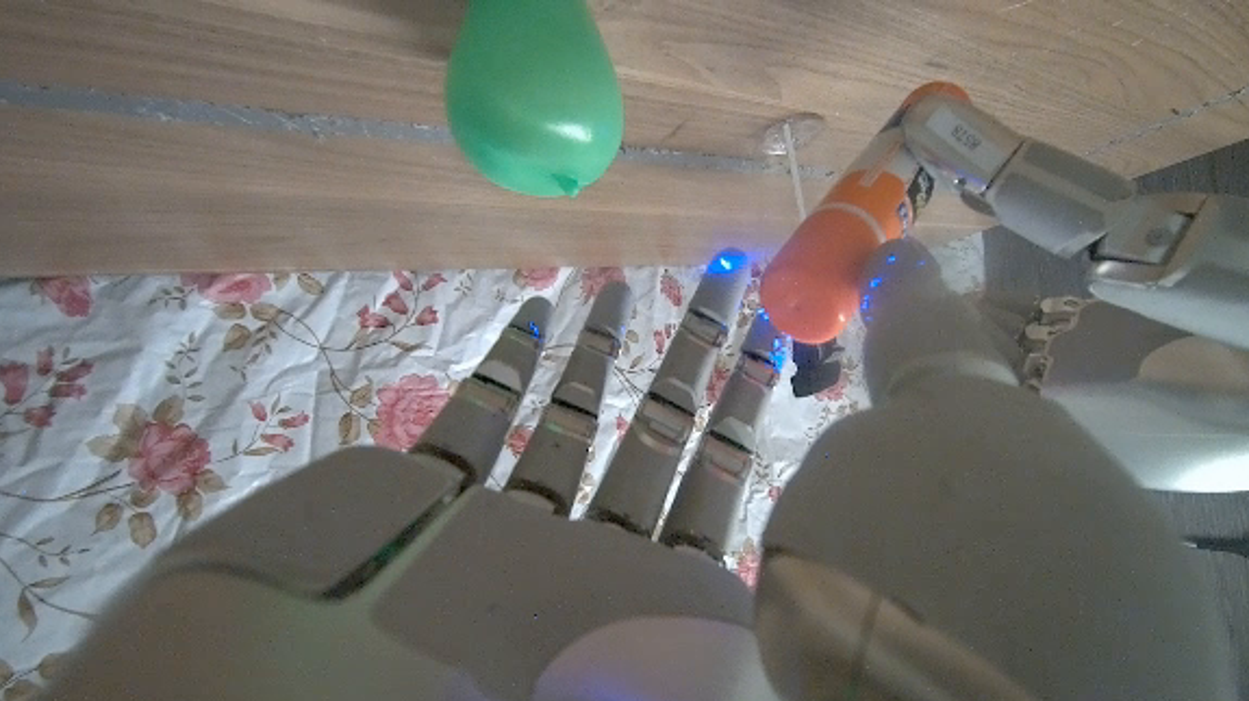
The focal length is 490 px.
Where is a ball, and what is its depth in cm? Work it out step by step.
Position in the image: (531, 94)
Opposite edges: (444, 98), (622, 98)
Size in the image = 622 - 444 = 178 px
Physical size: about 6.7 cm
Depth = focal length * physical size / size in the image = 490 * 6.7 / 178 = 18.4 cm
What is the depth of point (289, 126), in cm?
25.6
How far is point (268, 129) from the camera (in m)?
0.255
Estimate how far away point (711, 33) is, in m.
0.243
